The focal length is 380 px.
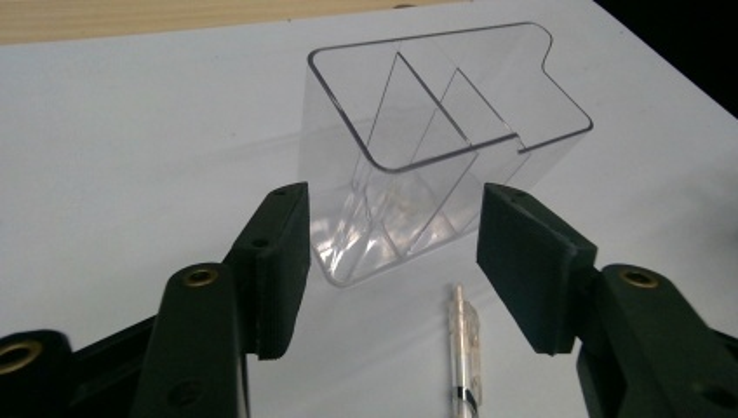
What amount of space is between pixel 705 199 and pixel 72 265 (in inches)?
17.51

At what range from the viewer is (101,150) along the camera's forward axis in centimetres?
21.4

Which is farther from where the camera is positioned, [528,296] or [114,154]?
[114,154]

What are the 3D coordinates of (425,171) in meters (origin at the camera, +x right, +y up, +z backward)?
(0.019, 0.013, -0.130)

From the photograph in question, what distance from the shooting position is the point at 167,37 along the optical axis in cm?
27.4

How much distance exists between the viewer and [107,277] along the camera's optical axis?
0.179 metres

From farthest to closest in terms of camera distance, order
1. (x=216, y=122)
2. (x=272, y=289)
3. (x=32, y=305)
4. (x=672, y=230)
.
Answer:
(x=672, y=230), (x=216, y=122), (x=32, y=305), (x=272, y=289)

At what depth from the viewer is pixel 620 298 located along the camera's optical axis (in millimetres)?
65

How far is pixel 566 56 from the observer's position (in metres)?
0.386

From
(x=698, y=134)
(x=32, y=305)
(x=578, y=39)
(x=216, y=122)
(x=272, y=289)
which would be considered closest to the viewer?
(x=272, y=289)

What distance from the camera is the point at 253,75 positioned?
27.2 cm

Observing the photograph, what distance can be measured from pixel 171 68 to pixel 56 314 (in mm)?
170

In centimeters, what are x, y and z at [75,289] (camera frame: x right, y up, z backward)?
(-13.6, -3.7, -17.3)

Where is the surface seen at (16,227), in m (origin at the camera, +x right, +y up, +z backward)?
(-0.171, -0.009, -0.182)

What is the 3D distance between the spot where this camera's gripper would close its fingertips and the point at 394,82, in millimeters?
91

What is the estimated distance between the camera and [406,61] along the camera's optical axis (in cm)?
17.0

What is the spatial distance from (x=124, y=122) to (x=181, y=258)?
0.329 ft

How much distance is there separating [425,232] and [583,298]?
12.7 centimetres

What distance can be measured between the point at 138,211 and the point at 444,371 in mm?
181

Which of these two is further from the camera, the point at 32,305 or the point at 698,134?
the point at 698,134

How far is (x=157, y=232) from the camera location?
0.196 metres

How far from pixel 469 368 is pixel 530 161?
0.107m

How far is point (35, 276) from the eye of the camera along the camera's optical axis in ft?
0.567

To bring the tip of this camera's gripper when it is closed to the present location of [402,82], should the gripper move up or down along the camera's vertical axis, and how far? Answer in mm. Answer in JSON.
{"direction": "up", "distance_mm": 67}

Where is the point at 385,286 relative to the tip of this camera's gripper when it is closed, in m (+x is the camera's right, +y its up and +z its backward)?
(-0.001, -0.035, -0.094)

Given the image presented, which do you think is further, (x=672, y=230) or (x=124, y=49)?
(x=672, y=230)

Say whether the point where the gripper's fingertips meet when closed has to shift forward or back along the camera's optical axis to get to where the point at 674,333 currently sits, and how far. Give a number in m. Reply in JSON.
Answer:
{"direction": "back", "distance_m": 0.055}
